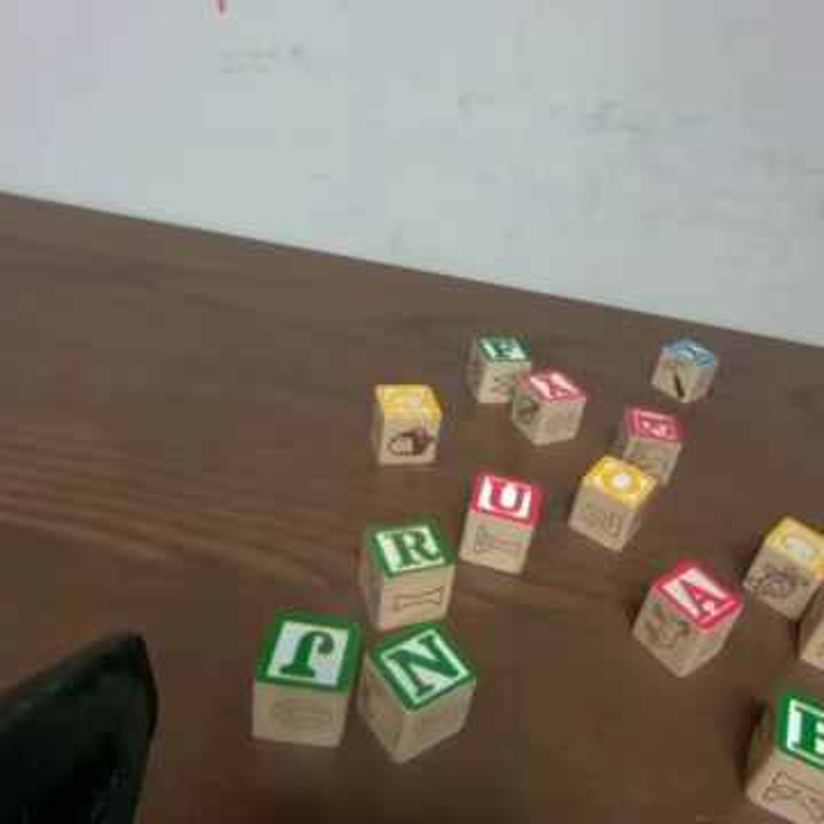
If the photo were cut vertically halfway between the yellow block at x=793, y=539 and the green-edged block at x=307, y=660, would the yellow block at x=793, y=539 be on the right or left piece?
right
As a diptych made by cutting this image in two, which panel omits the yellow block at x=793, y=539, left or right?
left
